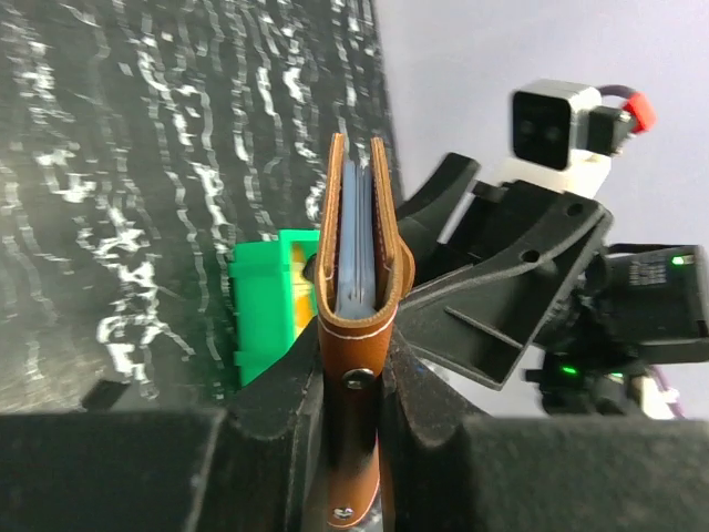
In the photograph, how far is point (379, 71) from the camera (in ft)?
2.476

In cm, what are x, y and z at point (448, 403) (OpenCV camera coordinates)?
(1.6, 2.4, 8.1)

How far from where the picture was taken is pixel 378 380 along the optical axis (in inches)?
3.91

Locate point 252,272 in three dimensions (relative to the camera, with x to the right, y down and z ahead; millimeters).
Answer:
(-100, 6, 471)

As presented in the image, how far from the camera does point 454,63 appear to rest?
735mm

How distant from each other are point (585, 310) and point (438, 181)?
0.123m

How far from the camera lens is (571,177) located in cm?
26.2

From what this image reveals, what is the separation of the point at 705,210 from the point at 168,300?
2.164 feet

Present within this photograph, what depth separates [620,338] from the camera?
282mm

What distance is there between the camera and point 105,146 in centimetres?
38.6

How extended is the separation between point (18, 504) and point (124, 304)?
1.319 feet

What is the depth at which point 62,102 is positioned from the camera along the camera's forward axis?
361 mm

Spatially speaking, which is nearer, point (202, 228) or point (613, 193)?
point (202, 228)

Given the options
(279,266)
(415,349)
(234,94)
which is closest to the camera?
(415,349)

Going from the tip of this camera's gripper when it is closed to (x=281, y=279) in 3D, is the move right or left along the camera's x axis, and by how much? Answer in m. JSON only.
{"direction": "left", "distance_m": 0.066}

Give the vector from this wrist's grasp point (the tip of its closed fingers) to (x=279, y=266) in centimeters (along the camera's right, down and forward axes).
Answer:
(-6.8, -1.9, 29.3)

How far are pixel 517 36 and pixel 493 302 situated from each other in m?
0.595

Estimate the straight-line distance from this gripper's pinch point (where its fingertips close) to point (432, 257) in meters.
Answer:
0.142

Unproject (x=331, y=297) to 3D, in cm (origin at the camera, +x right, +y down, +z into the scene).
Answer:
(-0.5, 0.6, 9.8)

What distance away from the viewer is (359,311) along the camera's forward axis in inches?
3.82

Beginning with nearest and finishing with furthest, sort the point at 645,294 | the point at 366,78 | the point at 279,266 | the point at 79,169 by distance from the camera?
the point at 645,294 → the point at 79,169 → the point at 279,266 → the point at 366,78

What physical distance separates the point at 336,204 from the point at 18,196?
31.9 centimetres

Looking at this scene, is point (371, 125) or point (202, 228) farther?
point (371, 125)

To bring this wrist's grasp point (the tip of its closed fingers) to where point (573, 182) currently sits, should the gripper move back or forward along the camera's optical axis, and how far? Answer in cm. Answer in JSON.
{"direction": "forward", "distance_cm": 11.3}

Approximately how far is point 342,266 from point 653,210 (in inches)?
26.92

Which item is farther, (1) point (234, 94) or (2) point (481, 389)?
(2) point (481, 389)

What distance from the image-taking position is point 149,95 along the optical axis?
42.1cm
